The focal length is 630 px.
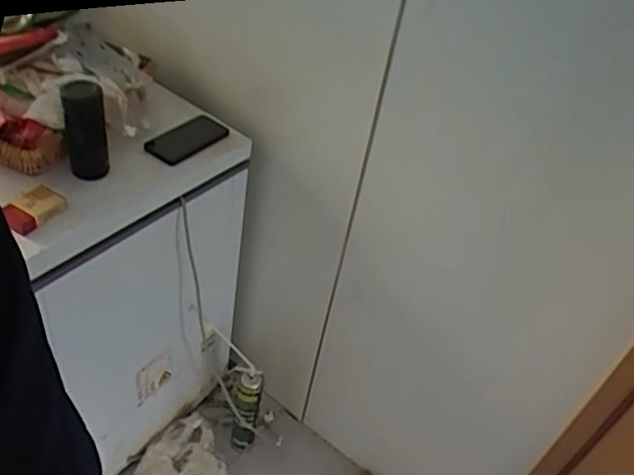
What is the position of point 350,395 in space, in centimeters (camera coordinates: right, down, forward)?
(8.2, 38.8, 154.0)

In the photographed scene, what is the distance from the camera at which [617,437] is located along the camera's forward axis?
1.10 metres

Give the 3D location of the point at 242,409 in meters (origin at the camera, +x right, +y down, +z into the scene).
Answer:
(-0.180, 0.417, 1.521)

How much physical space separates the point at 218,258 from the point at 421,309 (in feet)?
1.57

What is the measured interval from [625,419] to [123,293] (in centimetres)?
102.1

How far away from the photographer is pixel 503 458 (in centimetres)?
131.2

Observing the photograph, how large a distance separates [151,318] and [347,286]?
0.45 meters

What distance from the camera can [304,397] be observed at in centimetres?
164.4

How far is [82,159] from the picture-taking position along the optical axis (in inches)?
41.35

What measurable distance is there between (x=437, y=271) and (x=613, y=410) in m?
0.38

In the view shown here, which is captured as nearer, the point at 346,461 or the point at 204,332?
the point at 204,332

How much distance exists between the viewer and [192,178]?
3.764 ft

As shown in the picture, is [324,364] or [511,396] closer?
[511,396]

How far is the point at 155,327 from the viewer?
1.42 meters

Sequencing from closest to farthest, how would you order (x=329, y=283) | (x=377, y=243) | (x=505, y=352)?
(x=505, y=352) → (x=377, y=243) → (x=329, y=283)

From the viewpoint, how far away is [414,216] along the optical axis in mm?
1154

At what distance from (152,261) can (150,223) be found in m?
0.14

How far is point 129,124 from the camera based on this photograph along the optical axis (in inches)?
45.25

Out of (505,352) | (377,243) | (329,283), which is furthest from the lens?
(329,283)

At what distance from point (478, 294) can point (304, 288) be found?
0.51 m

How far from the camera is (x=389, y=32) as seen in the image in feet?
3.88

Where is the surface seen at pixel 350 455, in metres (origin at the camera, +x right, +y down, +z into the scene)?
(0.088, 0.565, 1.619)

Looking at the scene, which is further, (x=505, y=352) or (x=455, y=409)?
(x=455, y=409)
